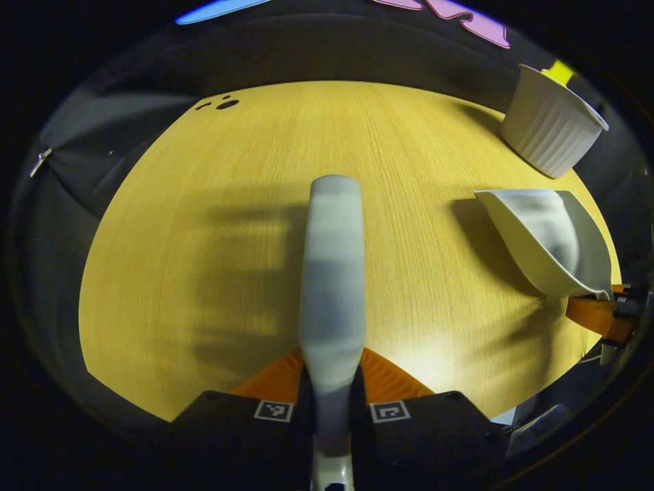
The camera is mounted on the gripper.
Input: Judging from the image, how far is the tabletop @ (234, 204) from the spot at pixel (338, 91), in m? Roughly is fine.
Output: 0.38 metres
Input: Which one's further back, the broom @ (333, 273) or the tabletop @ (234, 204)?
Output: The tabletop
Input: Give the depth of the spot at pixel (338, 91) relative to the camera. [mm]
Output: 361 millimetres
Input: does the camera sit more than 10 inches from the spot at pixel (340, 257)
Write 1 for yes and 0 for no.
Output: 0
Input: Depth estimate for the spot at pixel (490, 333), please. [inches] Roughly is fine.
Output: 6 inches
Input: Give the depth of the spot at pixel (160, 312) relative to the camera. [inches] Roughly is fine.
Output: 7 inches
